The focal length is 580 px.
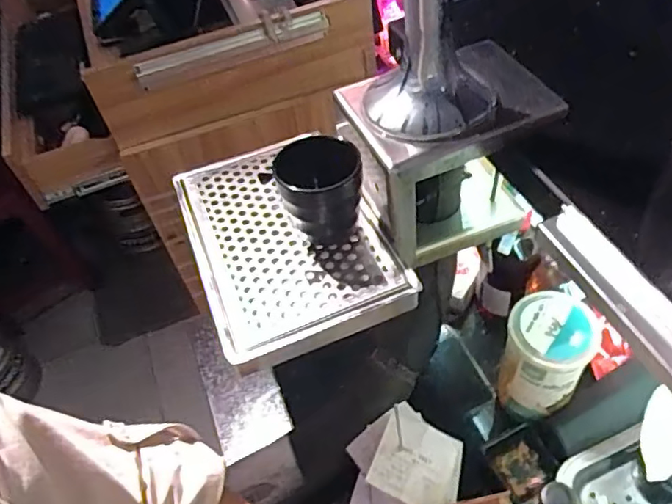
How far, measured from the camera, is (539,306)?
58.2cm

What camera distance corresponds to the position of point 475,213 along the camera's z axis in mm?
601

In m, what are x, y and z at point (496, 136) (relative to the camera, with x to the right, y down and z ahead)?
(0.138, -0.100, 0.485)

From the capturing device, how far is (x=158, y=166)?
1174mm

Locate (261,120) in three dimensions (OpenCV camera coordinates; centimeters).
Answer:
(-15.2, -27.2, 119.0)

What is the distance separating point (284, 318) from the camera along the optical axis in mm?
485

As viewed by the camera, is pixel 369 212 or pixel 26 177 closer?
pixel 369 212

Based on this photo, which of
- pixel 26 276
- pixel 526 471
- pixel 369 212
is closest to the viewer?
pixel 369 212

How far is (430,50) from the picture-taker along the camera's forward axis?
1.470 ft

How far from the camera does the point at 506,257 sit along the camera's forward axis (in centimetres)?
66.5

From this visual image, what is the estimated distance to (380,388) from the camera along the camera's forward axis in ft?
2.123

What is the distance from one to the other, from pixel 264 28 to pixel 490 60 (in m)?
0.670

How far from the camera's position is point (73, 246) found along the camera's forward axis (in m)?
1.657

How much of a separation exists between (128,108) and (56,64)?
0.775ft

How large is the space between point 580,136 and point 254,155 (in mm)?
324

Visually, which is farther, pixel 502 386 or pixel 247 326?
pixel 502 386

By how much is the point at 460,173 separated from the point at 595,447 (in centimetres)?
32.2

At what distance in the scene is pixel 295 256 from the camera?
0.530m

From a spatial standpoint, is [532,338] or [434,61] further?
[532,338]

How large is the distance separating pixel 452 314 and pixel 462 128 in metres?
0.336

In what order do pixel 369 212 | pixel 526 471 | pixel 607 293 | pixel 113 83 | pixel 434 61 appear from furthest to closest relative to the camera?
pixel 113 83 > pixel 526 471 > pixel 369 212 > pixel 434 61 > pixel 607 293

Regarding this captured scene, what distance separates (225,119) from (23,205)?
2.238 ft

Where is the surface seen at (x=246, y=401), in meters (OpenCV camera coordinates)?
(-0.108, 0.182, 0.711)
